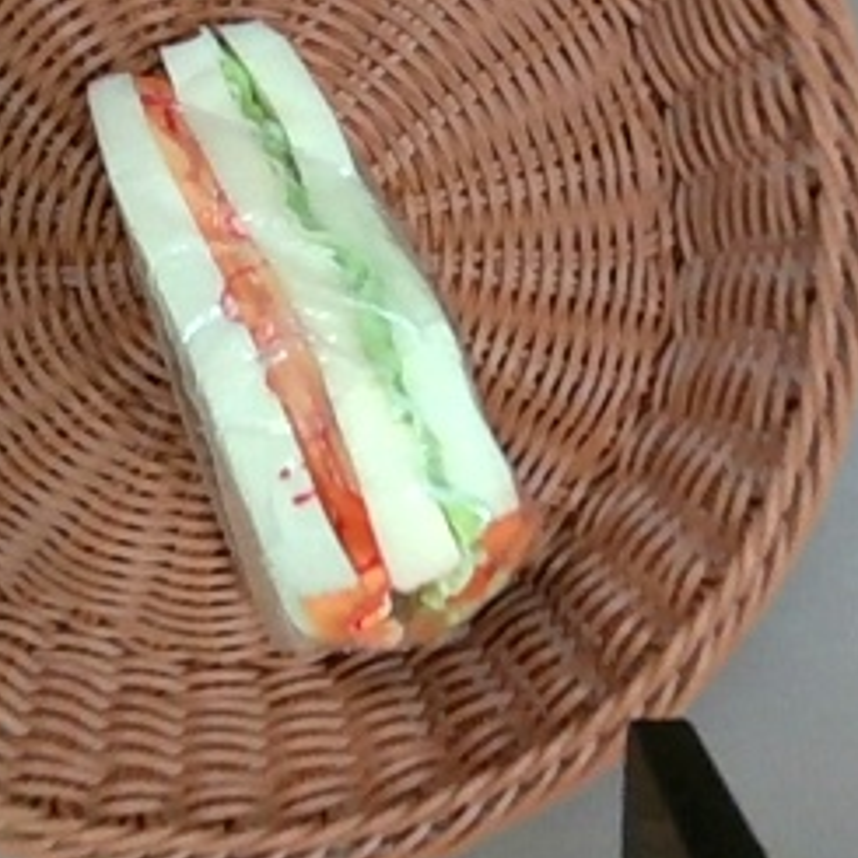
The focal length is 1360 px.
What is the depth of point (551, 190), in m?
0.333
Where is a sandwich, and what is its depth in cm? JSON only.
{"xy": [372, 516], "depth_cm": 23.0}
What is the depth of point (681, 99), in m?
0.328
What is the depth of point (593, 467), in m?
0.344
